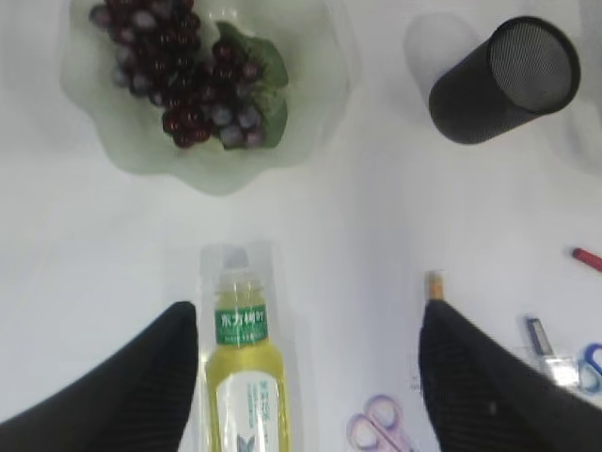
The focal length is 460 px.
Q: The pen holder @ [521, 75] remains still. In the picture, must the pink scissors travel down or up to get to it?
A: up
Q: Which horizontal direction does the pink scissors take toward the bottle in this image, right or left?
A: left
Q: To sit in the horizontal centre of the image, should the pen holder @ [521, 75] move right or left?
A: left
